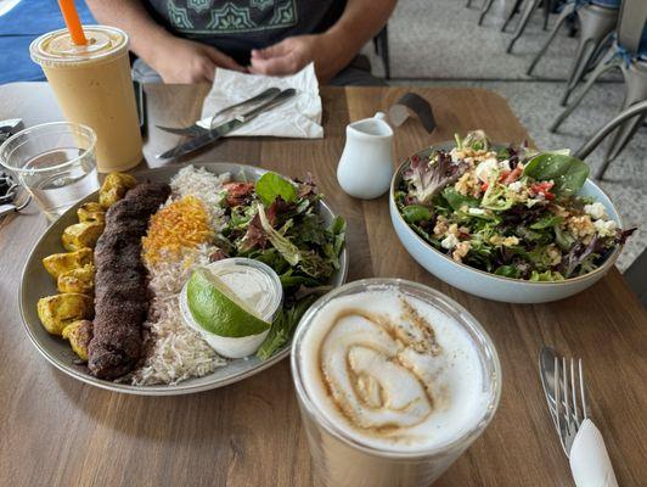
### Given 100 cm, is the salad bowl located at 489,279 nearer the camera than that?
Yes.

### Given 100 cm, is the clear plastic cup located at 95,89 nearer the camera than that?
Yes.

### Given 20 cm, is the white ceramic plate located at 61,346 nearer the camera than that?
No.

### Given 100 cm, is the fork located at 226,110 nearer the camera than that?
Yes.

